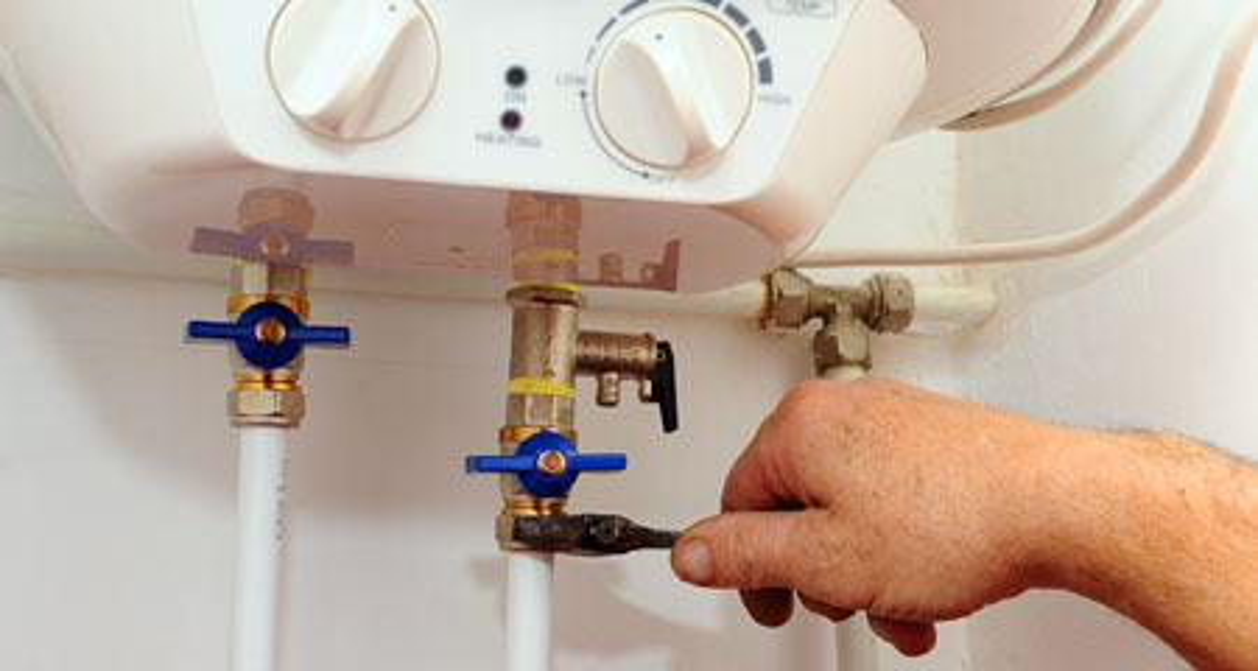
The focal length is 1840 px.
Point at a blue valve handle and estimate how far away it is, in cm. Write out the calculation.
Position in the image: (269, 348)
Opposite edges: (188, 331), (348, 339)
Size in the image = √((348 - 188)² + (339 - 331)²) = 160 px
Actual size ≈ 5.5 cm
Depth = focal length · actual size / size in the image = 1840 · 5.5 / 160 = 63.2 cm
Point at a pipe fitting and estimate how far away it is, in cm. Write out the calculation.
Position in the image: (840, 314)
Opposite edges: (764, 311), (912, 317)
Size in the image = √((912 - 764)² + (317 - 311)²) = 148 px
Actual size ≈ 6.3 cm
Depth = focal length · actual size / size in the image = 1840 · 6.3 / 148 = 78.3 cm
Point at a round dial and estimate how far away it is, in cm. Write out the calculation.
Position in the image: (675, 88)
Opposite edges: (622, 149), (725, 26)
Size in the image = √((725 - 622)² + (149 - 26)²) = 160 px
Actual size ≈ 4.6 cm
Depth = focal length · actual size / size in the image = 1840 · 4.6 / 160 = 52.9 cm
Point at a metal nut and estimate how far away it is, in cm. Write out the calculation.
Position in the image: (266, 406)
Opposite edges: (227, 406), (303, 409)
Size in the image = √((303 - 227)² + (409 - 406)²) = 76 px
Actual size ≈ 2.6 cm
Depth = focal length · actual size / size in the image = 1840 · 2.6 / 76 = 62.9 cm
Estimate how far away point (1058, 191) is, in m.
0.780
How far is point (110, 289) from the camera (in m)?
0.722
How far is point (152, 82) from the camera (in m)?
0.520
